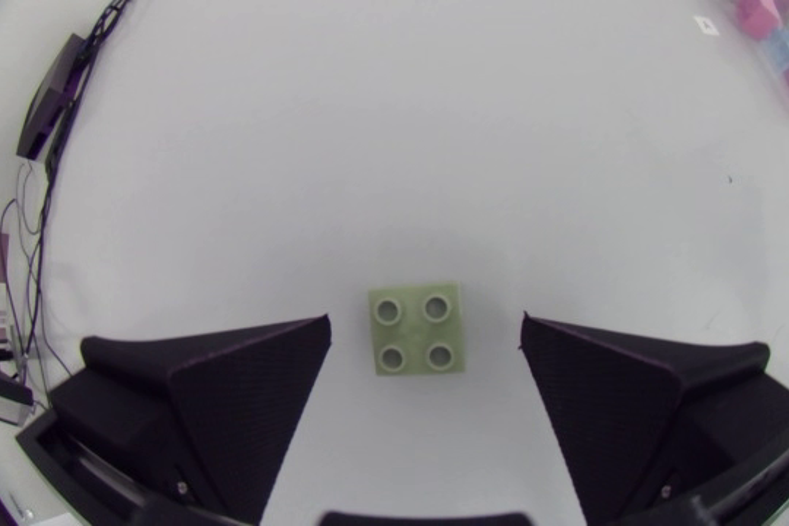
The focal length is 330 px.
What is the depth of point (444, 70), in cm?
13.6
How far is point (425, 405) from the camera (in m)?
0.122
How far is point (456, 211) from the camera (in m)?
0.129
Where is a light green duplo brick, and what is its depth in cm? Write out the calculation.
Location: (417, 333)
Opposite edges: (371, 334), (460, 327)
Apparent span = sqrt((460 - 371)^2 + (334 - 327)^2) = 89 px
Real span: about 2.9 cm
Depth = focal length * real span / apparent span = 330 * 2.9 / 89 = 10.8 cm
